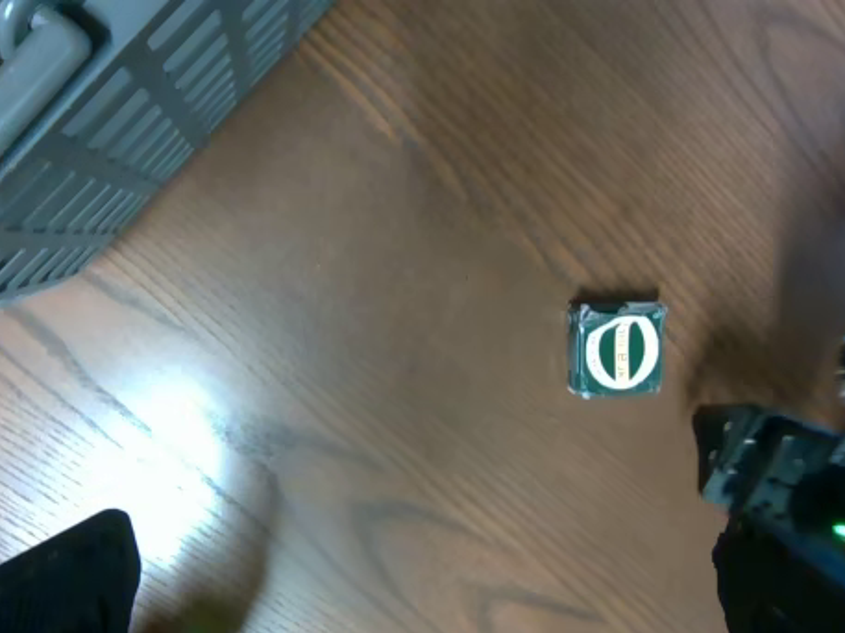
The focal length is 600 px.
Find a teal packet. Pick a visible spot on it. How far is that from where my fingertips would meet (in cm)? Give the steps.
Where the fingertips would meet: at (416, 546), depth ~ 9.5 cm
Teal packet: at (616, 330), depth ~ 41.2 cm
Ahead = object depth - fingertip depth = 41.2 - 9.5 = 31.7 cm
Right of the fingertips ~ 13.5 cm
Down from the fingertips ~ -3.6 cm
Total distance = sqrt(ahead**2 + right**2 + down**2) = sqrt(31.7**2 + 13.5**2 + (-3.6)**2) = 34.6 cm
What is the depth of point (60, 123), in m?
0.161
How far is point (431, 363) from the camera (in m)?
0.419
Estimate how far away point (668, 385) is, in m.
0.457
